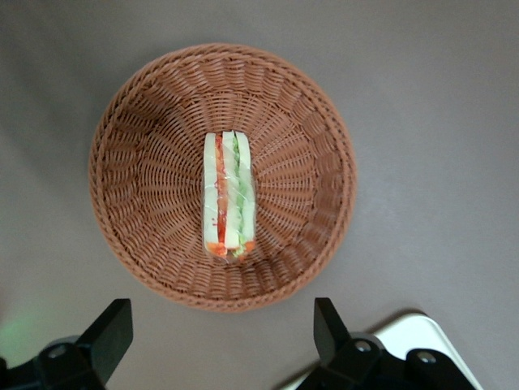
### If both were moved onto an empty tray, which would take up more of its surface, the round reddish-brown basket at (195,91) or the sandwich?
the round reddish-brown basket

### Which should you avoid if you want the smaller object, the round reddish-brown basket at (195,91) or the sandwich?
the round reddish-brown basket

